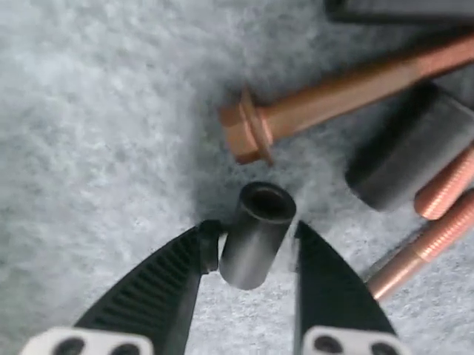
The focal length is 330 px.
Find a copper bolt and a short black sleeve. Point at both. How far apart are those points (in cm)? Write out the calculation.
Copper bolt: pixel (332, 95), depth ~ 8.0 cm
Short black sleeve: pixel (256, 236), depth ~ 10.0 cm
Gap in the image plane ~ 4.1 cm
Depth gap = 10.0 - 8.0 = 2.0 cm
Total distance = sqrt(gap in the image plane**2 + depth gap**2) = sqrt(4.1**2 + 2.0**2) = 4.6 cm
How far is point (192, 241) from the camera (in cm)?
11.2
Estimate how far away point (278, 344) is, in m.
0.175
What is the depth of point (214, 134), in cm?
9.7
